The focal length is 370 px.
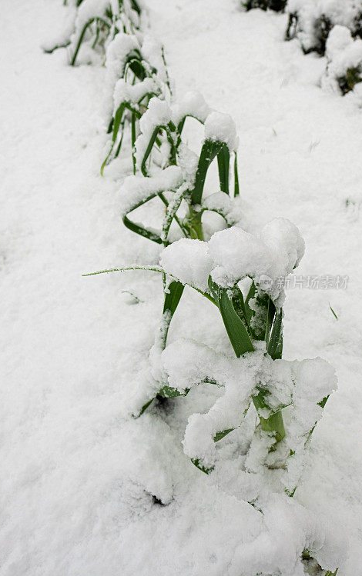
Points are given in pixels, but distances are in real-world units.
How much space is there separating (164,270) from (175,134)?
2.06 feet

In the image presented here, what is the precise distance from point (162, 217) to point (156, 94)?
44 centimetres

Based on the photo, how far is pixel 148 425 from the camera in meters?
0.91

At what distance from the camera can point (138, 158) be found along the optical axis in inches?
46.4

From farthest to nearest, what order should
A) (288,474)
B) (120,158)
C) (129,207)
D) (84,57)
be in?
(84,57) > (120,158) > (129,207) > (288,474)

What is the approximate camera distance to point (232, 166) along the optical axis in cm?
159

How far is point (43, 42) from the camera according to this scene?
2.62 meters

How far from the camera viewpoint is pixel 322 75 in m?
1.88

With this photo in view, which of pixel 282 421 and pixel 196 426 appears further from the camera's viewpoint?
pixel 282 421

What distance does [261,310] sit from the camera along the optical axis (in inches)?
28.1

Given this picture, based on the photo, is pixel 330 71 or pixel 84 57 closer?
pixel 330 71

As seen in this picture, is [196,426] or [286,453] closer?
[196,426]

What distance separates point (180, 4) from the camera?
9.54 ft

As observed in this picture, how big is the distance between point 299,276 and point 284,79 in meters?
1.34

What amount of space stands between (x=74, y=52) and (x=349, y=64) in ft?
5.58

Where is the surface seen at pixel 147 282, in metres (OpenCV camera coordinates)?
(-0.11, -0.02, 1.23)

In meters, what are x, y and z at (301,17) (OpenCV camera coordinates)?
(0.69, -1.56, 2.08)

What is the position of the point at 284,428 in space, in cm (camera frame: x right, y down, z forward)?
(23, 32, 83)

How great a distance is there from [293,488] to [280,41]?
2507mm

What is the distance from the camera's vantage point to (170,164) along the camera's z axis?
1290 mm

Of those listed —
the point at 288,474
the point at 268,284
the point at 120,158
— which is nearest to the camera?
the point at 268,284

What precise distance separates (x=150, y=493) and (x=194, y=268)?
53cm

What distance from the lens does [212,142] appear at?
102 centimetres
